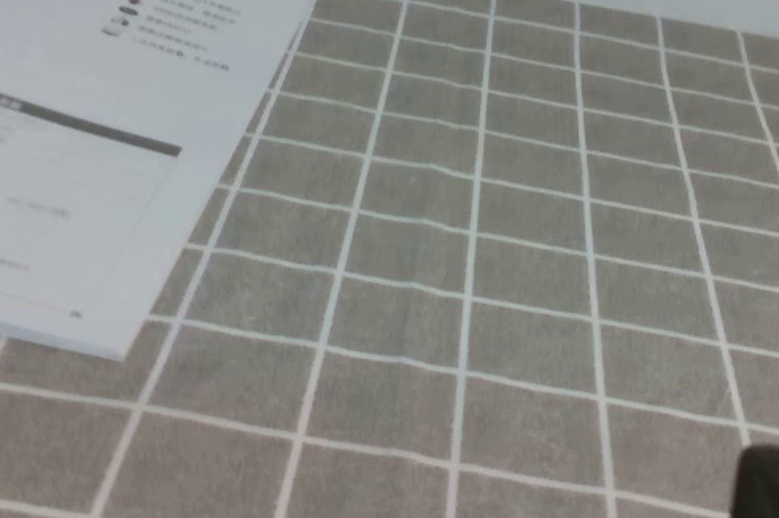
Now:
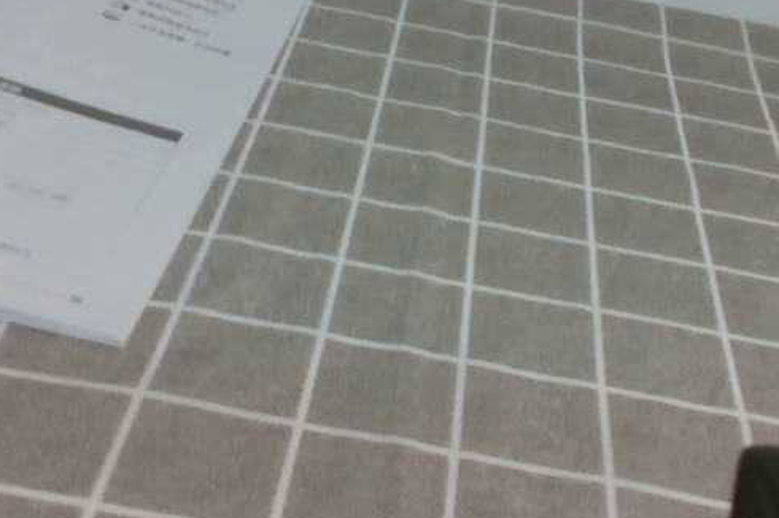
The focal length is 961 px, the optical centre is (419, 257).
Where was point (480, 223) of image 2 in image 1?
[479, 235]
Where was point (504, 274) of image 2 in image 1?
[503, 285]
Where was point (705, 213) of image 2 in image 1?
[703, 223]
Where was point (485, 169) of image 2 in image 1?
[484, 181]
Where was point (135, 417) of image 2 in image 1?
[135, 431]
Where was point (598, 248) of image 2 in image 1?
[597, 259]
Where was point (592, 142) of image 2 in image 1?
[590, 153]
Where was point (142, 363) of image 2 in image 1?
[141, 377]
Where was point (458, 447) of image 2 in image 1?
[458, 460]
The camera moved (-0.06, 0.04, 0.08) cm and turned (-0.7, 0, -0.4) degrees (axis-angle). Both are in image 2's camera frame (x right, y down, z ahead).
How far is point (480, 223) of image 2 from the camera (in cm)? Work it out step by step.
Same point in image 1: (479, 235)
Lens distortion: small
With the camera's turn undone = (479, 235) rotated by (0.7, 0, 0.4) degrees = (479, 224)
Shift in x = 479 − 480 = -1 px, too small to triangulate
Depth ≈ 38.8 cm
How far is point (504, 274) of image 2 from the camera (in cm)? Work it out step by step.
Same point in image 1: (503, 285)
Lens distortion: small
With the camera's turn undone = (503, 285) rotated by (0.7, 0, 0.4) degrees = (503, 274)
Shift in x = 503 − 504 = -1 px, too small to triangulate
Depth ≈ 36.8 cm
